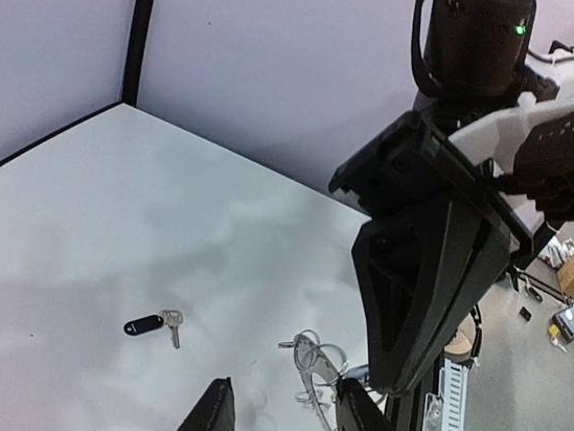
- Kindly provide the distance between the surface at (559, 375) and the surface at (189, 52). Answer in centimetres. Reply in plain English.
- The segment joining the surface at (559, 375) and the surface at (189, 52) has a length of 101.1 cm.
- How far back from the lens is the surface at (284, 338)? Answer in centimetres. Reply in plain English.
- The distance between the lens and the surface at (284, 338) is 43.7 cm.
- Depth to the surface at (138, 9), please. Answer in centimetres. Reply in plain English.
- The surface at (138, 9) has a depth from the camera of 64.7 cm.
